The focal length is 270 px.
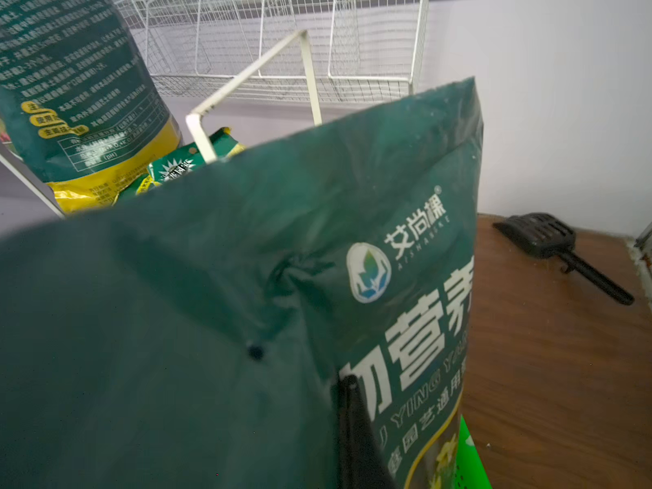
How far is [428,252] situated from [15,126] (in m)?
0.381

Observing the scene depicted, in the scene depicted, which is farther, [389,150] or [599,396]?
[599,396]

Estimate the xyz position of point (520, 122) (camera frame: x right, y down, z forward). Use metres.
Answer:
(0.334, -0.195, 0.454)

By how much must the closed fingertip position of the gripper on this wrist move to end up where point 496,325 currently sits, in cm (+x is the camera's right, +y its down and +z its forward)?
(26.5, 7.0, 32.8)

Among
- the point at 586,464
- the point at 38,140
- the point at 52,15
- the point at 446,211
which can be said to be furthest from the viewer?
the point at 586,464

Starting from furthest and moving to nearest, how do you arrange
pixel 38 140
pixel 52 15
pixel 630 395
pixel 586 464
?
pixel 630 395 > pixel 586 464 > pixel 38 140 > pixel 52 15

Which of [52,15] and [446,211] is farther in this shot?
[52,15]

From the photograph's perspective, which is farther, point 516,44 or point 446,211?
point 516,44

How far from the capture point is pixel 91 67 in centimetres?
27.7

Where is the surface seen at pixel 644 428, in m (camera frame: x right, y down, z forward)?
(0.386, 0.207, 0.323)

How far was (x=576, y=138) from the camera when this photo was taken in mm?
433

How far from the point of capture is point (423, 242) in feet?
0.348

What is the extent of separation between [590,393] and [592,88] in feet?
1.311

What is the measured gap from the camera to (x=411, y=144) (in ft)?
0.322

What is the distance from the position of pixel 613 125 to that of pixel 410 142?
530 millimetres

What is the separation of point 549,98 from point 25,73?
2.093 feet

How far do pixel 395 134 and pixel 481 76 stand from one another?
46.8 cm

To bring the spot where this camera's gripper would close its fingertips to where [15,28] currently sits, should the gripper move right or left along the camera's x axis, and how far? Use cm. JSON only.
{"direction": "left", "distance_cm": 26.0}

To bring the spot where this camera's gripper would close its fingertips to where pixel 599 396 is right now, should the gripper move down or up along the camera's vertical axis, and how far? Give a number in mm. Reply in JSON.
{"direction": "down", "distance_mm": 136}

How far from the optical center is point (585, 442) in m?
0.323

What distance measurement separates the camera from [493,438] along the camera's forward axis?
1.110ft

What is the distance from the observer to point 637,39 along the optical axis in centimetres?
33.1

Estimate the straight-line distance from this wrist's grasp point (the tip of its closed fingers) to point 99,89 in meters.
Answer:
0.361

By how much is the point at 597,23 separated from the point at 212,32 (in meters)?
0.626

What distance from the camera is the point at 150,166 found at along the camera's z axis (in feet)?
0.957

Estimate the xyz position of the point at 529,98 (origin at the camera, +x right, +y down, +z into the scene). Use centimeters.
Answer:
(32.8, -21.9, 42.5)

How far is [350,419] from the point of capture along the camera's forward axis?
0.240ft
